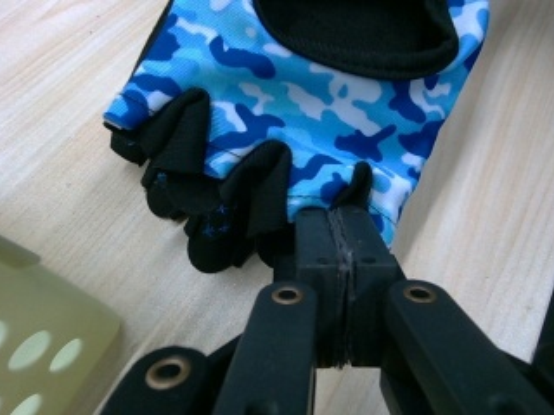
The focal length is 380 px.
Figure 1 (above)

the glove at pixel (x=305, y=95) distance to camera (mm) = 114
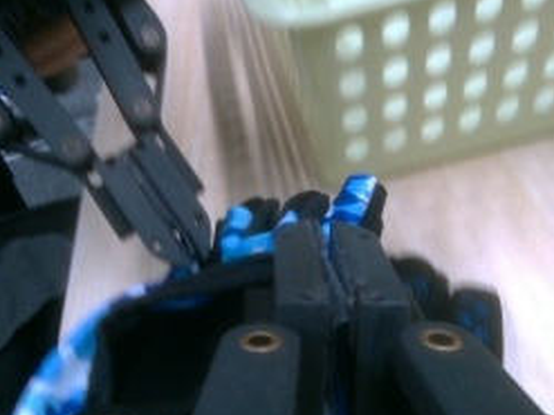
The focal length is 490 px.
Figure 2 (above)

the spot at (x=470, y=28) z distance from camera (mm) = 157
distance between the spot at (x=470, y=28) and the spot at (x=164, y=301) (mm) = 127
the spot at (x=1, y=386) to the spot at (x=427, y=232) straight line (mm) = 239
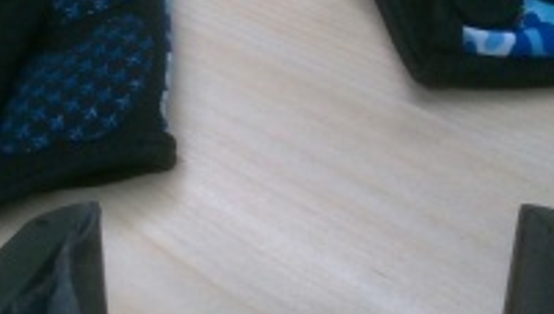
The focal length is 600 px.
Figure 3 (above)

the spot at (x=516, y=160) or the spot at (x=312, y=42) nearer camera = spot at (x=516, y=160)
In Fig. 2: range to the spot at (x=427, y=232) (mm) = 186
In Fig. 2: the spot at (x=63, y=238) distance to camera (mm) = 345
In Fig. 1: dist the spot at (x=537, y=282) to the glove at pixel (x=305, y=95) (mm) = 100
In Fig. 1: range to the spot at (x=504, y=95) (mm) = 159
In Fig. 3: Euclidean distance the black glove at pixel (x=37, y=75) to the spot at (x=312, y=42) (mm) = 81
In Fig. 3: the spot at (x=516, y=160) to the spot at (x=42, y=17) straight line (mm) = 143
